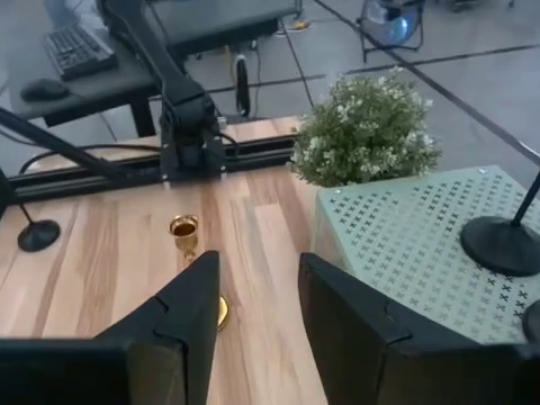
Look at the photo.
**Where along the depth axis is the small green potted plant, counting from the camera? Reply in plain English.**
Looks like 0.435m.

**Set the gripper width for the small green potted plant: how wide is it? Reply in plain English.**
I'd put it at 0.148m.

